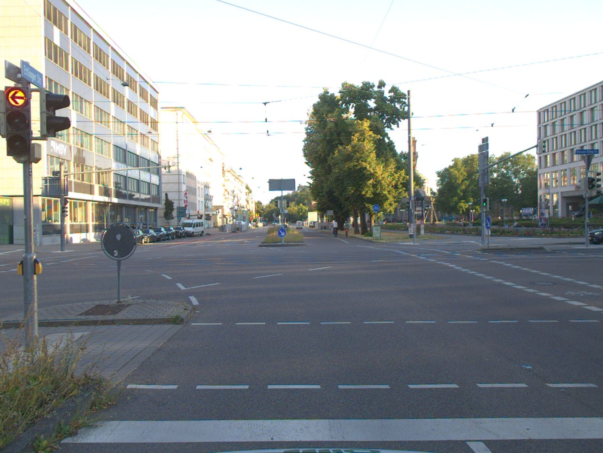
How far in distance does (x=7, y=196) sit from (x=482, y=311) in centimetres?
5029

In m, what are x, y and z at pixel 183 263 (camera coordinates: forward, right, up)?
(24.20, -4.69, -1.40)

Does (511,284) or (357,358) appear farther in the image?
(511,284)

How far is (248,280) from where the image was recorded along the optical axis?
16706mm

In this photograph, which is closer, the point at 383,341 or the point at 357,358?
the point at 357,358

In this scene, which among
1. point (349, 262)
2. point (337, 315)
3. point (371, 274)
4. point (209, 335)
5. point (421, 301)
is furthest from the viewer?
point (349, 262)

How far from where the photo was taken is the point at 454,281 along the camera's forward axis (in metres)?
16.0

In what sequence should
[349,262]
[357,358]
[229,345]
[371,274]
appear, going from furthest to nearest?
[349,262] → [371,274] → [229,345] → [357,358]

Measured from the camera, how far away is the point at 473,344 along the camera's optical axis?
8048 mm

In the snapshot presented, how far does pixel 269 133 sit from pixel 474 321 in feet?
58.9

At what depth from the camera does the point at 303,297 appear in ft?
43.3

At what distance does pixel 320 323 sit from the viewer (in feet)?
32.2

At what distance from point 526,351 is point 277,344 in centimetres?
316

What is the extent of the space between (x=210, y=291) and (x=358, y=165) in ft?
150

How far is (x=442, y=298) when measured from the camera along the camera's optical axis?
12.9m

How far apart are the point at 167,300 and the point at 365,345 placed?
20.0 ft

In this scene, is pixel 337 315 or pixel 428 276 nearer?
pixel 337 315

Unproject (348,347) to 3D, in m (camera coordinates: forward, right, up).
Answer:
(7.89, 0.61, -1.49)

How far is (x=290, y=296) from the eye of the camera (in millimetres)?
13425

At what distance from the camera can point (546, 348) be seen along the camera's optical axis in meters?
7.89

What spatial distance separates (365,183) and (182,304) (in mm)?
47755

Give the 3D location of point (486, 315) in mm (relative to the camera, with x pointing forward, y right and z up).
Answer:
(10603, 3225, -1477)

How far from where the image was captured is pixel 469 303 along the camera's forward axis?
39.7 feet
